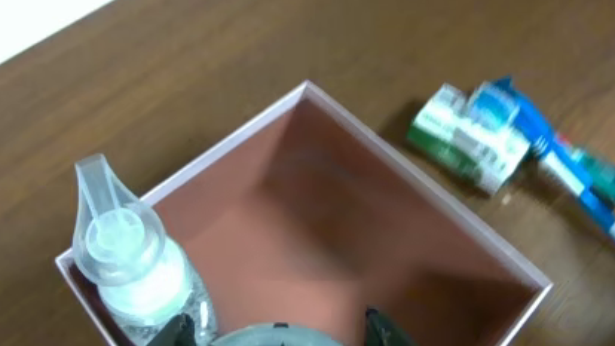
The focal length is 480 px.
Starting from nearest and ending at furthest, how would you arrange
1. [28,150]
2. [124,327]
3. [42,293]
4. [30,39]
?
[124,327] → [42,293] → [28,150] → [30,39]

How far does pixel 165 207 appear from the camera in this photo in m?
0.299

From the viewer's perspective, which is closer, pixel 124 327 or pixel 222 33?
pixel 124 327

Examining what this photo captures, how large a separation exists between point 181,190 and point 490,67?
0.323m

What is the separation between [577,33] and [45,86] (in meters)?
0.522

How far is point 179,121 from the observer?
0.420 m

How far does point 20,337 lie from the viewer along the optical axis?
0.322 metres

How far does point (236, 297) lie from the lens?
34.3 centimetres

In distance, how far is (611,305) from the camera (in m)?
0.355

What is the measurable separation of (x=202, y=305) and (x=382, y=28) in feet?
1.150

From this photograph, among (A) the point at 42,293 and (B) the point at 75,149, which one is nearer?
(A) the point at 42,293

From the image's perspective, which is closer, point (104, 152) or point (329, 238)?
point (329, 238)

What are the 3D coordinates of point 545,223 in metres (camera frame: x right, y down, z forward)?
(0.186, 0.039, 0.386)

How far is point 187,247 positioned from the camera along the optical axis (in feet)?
1.180

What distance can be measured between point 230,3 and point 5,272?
1.074ft

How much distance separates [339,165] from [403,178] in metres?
0.068

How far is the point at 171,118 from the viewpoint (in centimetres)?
42.2

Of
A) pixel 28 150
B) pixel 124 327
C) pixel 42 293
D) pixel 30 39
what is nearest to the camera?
pixel 124 327

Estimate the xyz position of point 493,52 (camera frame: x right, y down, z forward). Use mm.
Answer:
(181, -118, 476)

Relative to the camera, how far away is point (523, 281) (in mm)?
277

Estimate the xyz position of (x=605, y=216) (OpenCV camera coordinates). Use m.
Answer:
(0.223, 0.032, 0.371)

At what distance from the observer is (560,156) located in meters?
0.385

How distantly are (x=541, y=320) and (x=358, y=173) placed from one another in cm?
16.5
